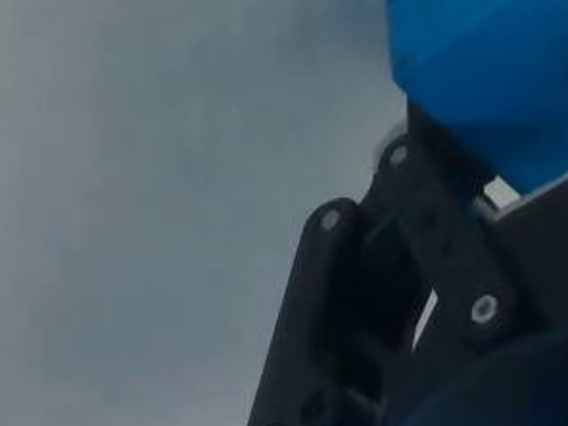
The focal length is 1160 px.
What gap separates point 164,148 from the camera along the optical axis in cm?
32.8

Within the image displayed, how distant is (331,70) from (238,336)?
117 mm

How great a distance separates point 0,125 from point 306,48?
0.287ft

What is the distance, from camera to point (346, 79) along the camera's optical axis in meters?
0.305

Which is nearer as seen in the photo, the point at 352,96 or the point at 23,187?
the point at 352,96

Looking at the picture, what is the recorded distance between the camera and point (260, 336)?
0.387 metres

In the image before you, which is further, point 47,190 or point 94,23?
point 47,190

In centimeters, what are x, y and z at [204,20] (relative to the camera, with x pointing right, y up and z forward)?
(-2.0, 4.8, 29.4)

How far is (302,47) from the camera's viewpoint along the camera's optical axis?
0.979ft

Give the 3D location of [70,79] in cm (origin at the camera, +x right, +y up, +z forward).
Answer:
(-5.5, 3.5, 31.2)

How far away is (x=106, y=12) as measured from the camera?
0.295 meters

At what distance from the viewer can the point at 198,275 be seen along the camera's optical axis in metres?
0.366

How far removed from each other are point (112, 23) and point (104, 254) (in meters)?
0.088

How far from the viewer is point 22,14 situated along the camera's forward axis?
0.977 ft

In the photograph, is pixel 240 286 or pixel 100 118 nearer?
pixel 100 118

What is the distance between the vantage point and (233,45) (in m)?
0.300

